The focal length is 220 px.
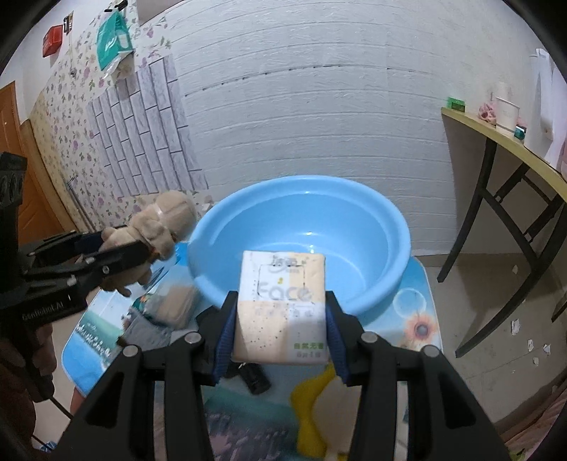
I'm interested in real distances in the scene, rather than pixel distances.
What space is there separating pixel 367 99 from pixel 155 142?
81.2cm

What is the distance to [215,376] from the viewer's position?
0.06m

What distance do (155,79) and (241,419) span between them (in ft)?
3.18

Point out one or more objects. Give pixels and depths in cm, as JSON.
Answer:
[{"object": "small blue patterned table", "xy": [418, 319], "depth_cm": 21.6}, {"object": "blue basin", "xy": [301, 213], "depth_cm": 34.6}]

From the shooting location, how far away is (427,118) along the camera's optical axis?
50.2cm

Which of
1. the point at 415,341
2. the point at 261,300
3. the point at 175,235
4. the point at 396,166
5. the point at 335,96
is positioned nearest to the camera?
the point at 261,300

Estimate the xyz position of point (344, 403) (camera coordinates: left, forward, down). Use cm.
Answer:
(-4.6, 12.0, 11.9)

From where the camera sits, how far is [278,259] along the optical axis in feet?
0.38

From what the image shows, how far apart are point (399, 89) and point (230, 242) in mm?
649

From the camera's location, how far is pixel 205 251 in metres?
0.24

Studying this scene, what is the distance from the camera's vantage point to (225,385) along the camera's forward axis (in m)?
0.19

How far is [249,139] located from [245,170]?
125mm

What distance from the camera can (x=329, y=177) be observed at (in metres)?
0.32

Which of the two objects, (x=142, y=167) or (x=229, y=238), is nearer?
(x=229, y=238)

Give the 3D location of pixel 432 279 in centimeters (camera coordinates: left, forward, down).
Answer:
(-71.8, 84.1, 19.2)

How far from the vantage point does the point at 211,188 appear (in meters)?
0.85

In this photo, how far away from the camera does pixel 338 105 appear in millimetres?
559

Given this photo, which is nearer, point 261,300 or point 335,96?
point 261,300
